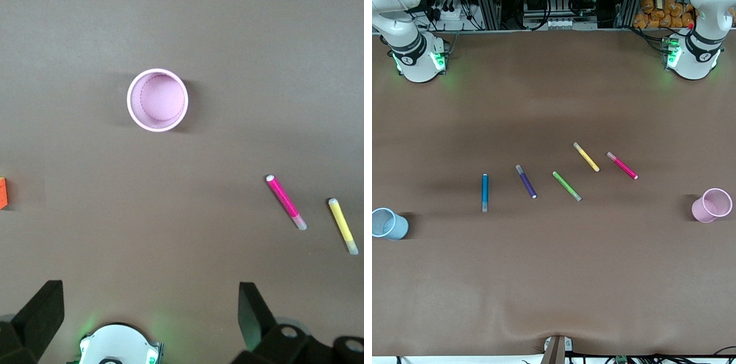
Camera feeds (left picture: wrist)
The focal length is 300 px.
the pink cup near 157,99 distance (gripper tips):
0.42 m
